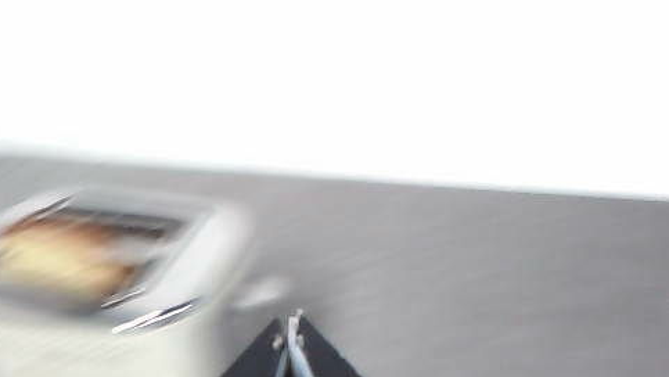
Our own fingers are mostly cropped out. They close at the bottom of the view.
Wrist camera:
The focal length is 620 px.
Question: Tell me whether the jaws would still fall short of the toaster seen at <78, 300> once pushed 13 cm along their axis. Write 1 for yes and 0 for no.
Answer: 1

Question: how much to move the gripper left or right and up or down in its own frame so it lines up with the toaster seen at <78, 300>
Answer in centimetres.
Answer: left 15.9 cm / down 15.9 cm

